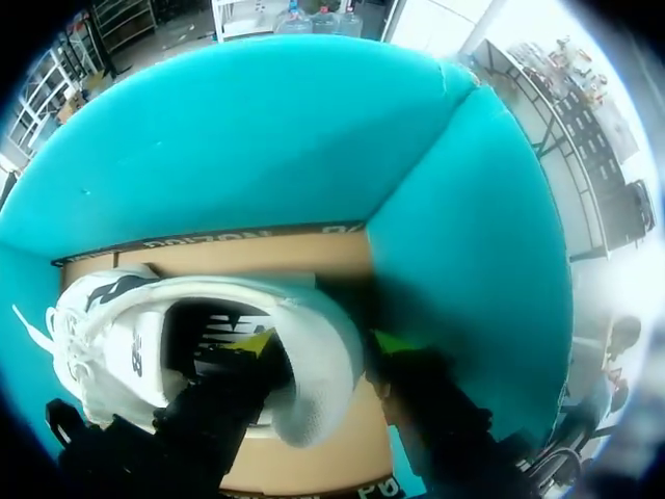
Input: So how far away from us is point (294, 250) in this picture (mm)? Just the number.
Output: 173
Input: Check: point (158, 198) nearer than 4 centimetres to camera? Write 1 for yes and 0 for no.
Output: 0
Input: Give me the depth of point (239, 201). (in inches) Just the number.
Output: 4.2
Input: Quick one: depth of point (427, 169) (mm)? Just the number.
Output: 88
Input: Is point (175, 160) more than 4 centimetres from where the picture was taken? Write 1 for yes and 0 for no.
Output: 1
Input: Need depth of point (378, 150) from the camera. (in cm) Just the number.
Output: 8.2
